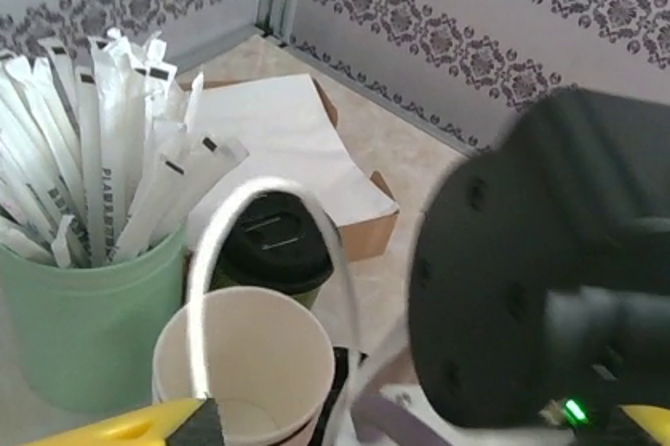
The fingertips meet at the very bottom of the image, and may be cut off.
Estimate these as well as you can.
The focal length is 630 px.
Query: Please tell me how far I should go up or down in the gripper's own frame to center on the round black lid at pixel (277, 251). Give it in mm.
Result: down 137 mm
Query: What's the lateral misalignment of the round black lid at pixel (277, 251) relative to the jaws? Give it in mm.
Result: left 90 mm
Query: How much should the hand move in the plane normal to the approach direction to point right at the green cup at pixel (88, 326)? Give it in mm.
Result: left 187 mm / down 149 mm
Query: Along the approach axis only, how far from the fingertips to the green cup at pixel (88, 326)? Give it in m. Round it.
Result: 0.22 m
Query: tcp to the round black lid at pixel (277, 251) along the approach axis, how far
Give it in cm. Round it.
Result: 29 cm
